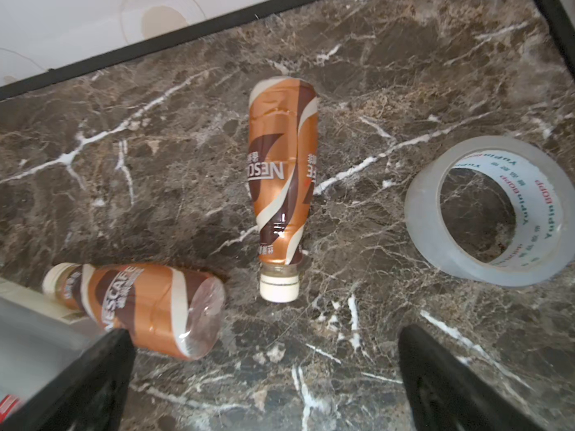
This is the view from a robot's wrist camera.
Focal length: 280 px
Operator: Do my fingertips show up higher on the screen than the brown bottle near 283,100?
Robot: no
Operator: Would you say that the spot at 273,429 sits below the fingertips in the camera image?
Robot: yes
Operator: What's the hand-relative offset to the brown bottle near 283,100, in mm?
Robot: right: 16 mm, up: 46 mm, forward: 153 mm
